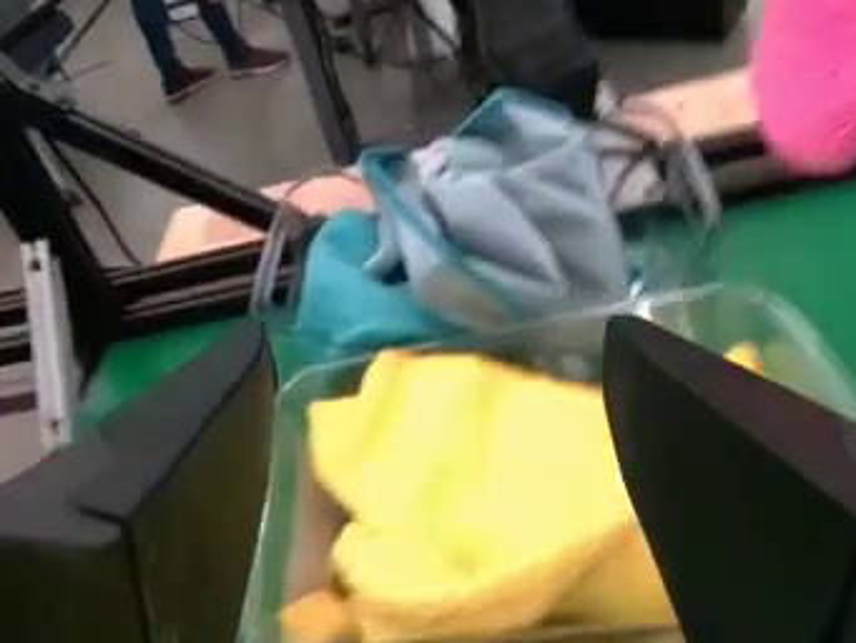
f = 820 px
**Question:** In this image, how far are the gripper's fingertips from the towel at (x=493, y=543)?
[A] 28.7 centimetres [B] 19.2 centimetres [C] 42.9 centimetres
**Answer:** B

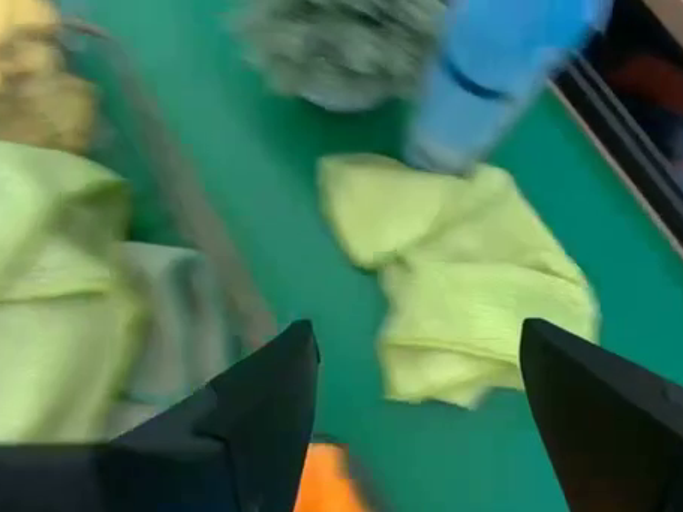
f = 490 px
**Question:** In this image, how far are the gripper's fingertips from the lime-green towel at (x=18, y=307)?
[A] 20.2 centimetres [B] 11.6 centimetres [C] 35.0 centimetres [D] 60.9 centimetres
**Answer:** A

